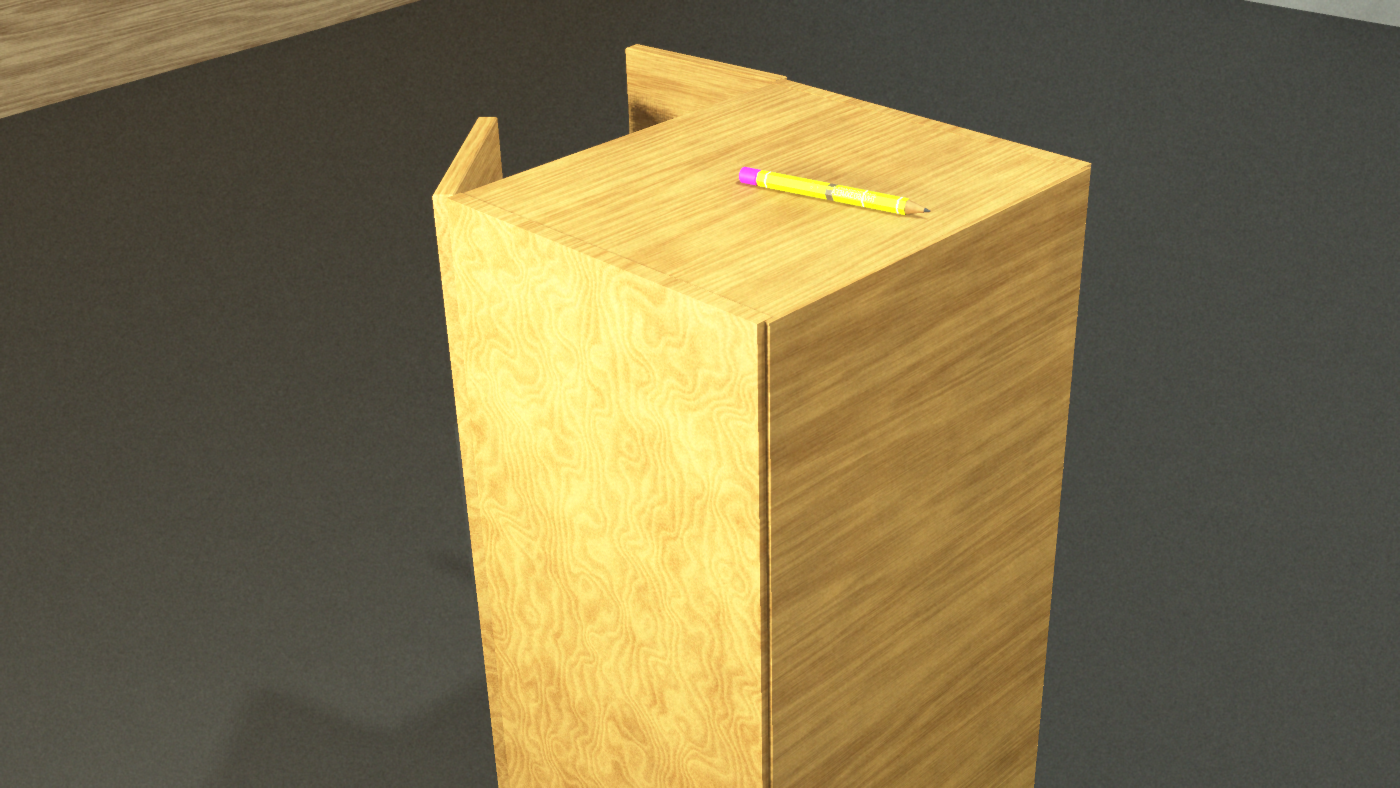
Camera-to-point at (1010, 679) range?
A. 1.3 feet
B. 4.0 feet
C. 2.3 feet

B.

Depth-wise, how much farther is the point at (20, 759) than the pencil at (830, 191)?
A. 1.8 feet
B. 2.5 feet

A.

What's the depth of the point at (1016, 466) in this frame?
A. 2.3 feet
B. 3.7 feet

B.

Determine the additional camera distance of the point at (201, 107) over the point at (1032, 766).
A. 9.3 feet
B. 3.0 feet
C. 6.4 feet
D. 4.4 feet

C.

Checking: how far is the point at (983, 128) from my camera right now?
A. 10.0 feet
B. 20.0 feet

A.

